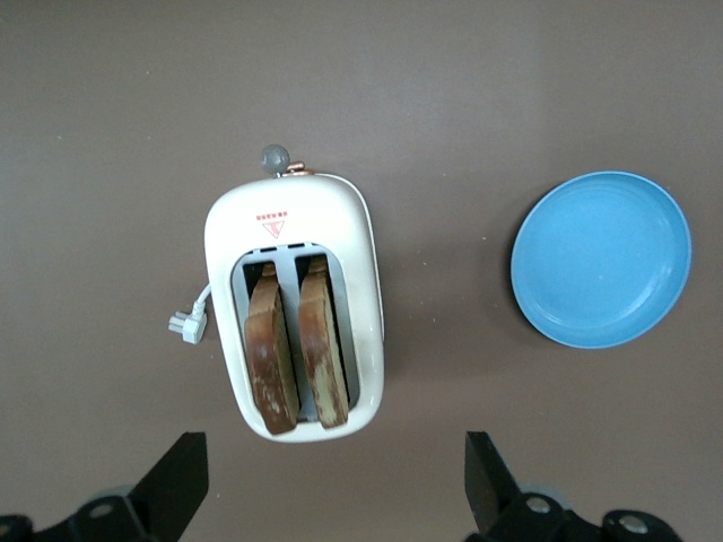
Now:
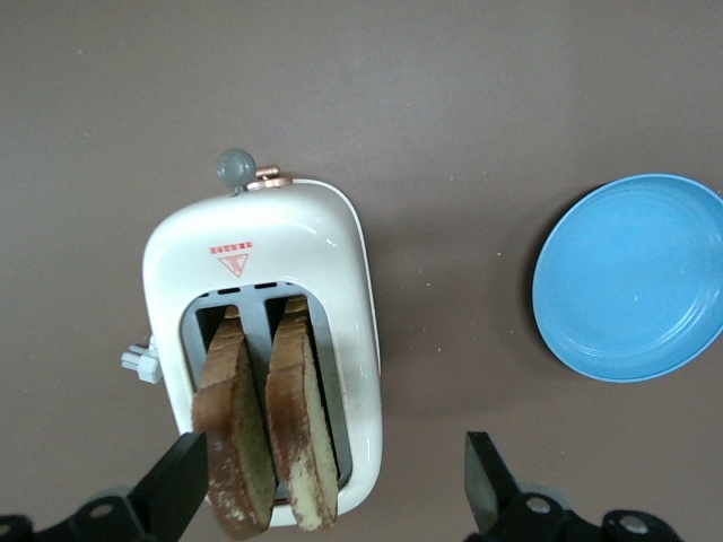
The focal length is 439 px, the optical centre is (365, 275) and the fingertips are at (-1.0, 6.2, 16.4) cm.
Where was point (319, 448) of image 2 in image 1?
[335, 364]
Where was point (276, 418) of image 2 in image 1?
[304, 331]
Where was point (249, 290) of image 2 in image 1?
[283, 249]
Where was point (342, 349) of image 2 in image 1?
[353, 297]
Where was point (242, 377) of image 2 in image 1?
[278, 313]
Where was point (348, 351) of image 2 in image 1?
[358, 299]
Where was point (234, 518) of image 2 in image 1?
[273, 410]
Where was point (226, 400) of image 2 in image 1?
[269, 322]
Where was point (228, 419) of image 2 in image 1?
[271, 334]
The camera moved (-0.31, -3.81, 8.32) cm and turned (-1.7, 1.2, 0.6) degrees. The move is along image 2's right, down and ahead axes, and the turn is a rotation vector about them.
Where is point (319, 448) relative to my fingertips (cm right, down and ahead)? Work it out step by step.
Same point in image 1: (335, 364)
Lens distortion: small
Without the rotation = (335, 364) rotated by (1.7, -1.2, -0.6) degrees = (327, 351)
Disparity in y = 351 − 448 = -97 px
Pixels from centre = 351 − 275 = 76 px
Depth = (focal length × move down − pixels from centre × move ahead) / disparity = (439 × (-3.81) − 76 × 8.32) / (-97) = (-1672.59 − 632.32) / (-97) = -2304.91 / (-97) = 23.8 cm
Right of the camera = (x − centre x) × depth / focal length = (319 − 365) × 23.8 / 439 = -2.5 cm
Down from the camera = (y − centre y) × depth / focal length = (448 − 275) × 23.8 / 439 = 9.4 cm
Offset = (right, down, depth) − fingertips = (-2.5, 9.4, 23.8) − (-1.0, 6.2, 16.4) = (-1.5, 3.2, 7.4) cm
Would the fingertips close on that exact spot? no
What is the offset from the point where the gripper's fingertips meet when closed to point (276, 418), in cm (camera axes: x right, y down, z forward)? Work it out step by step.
Same point in image 1: (304, 331)
Lens distortion: small
Without the rotation = (304, 331) rotated by (1.7, -1.2, -0.6) degrees = (295, 319)
Disparity in y = 319 − 418 = -99 px
Pixels from centre = 319 − 275 = 44 px
Depth = (focal length × move down − pixels from centre × move ahead) / disparity = (439 × (-3.81) − 44 × 8.32) / (-99) = (-1672.59 − 366.08) / (-99) = -2038.67 / (-99) = 20.6 cm
Right of the camera = (x − centre x) × depth / focal length = (276 − 365) × 20.6 / 439 = -4.2 cm
Down from the camera = (y − centre y) × depth / focal length = (418 − 275) × 20.6 / 439 = 6.7 cm
Offset = (right, down, depth) − fingertips = (-4.2, 6.7, 20.6) − (-1.0, 6.2, 16.4) = (-3.2, 0.5, 4.2) cm
Would the fingertips close on that exact spot? no
